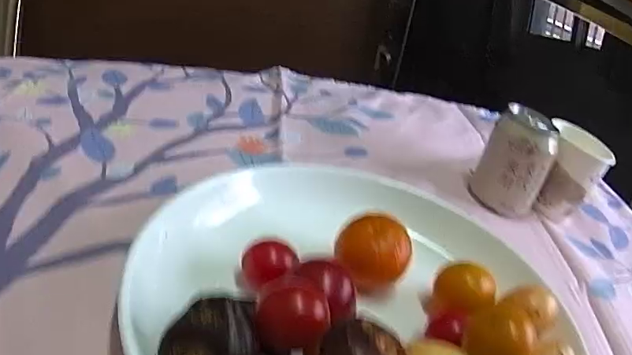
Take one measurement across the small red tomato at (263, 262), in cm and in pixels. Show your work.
Actual size ≈ 2.8 cm
Edge pixels: (243, 274), (290, 248)
Apparent size = √((290 − 243)² + (274 − 248)²) = 54 px
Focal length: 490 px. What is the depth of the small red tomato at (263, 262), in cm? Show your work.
Distance = focal length × actual size ÷ apparent size = 490 × 2.8 ÷ 54 = 25.4 cm
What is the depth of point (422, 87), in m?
1.048
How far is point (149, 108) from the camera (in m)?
0.419
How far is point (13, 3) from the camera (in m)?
0.854
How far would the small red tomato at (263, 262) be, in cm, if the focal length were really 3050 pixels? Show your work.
Distance = focal length × actual size ÷ apparent size = 3050 × 2.8 ÷ 54 = 158.1 cm
